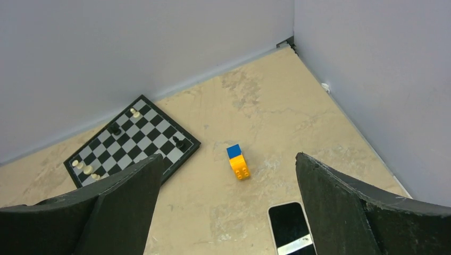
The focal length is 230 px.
Operator question: is the phone on the right of the gripper? yes
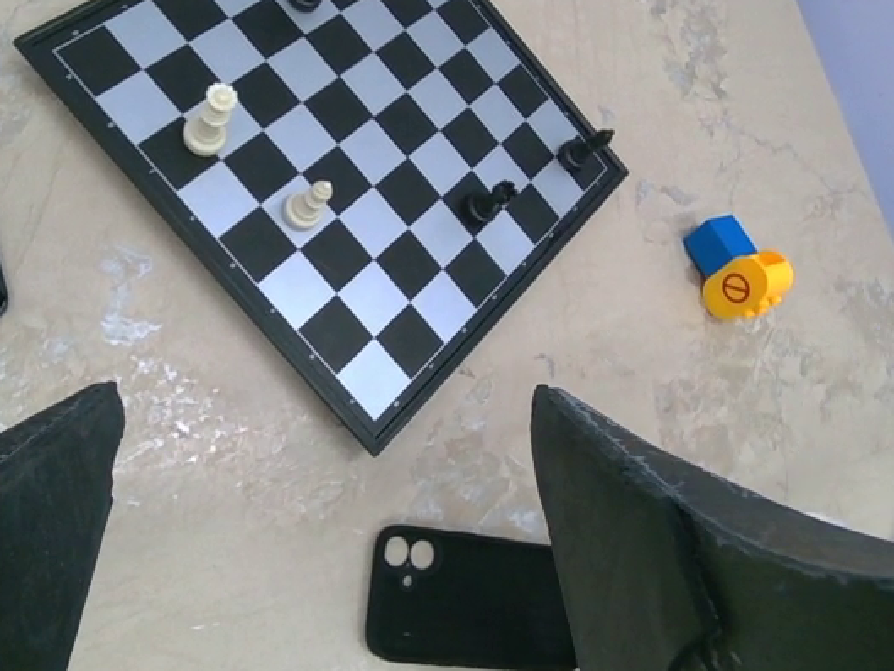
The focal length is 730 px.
Operator question: is the phone case at x=465, y=609 on the right of the gripper? yes
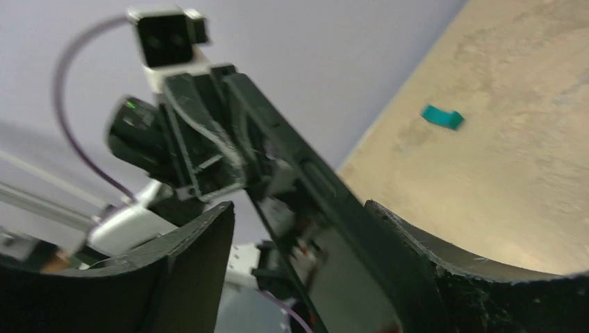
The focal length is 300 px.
Operator question: is the small teal block on the right of the gripper? yes
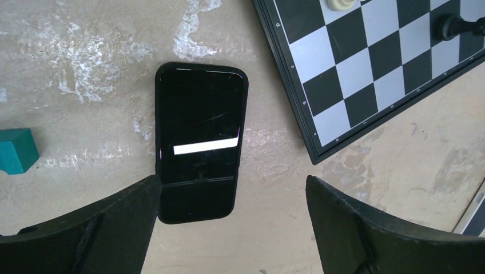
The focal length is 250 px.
Operator question: is the chessboard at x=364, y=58 on the right of the gripper? yes
